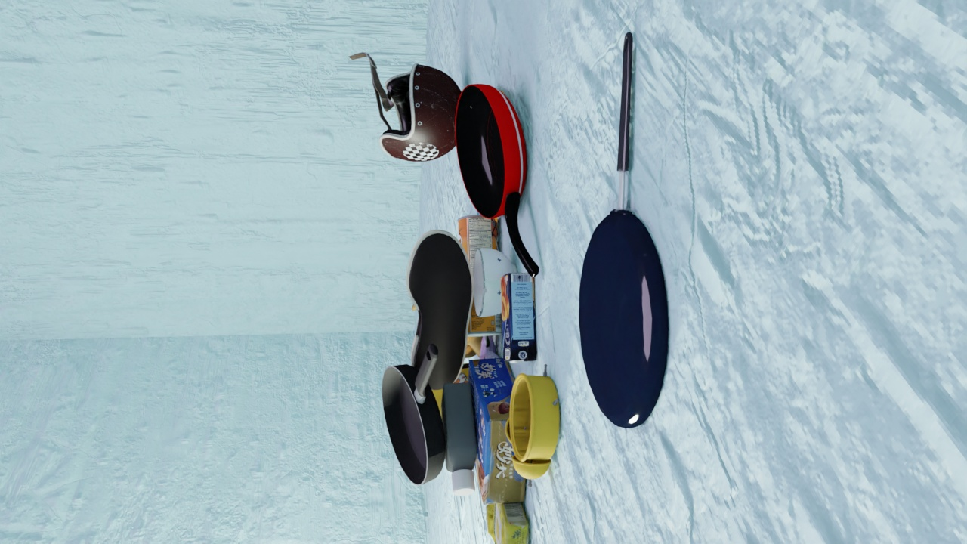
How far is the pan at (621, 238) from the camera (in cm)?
63.4
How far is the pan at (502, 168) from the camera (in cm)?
105.2
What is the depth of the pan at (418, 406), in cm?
111.4
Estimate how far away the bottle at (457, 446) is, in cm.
113.9
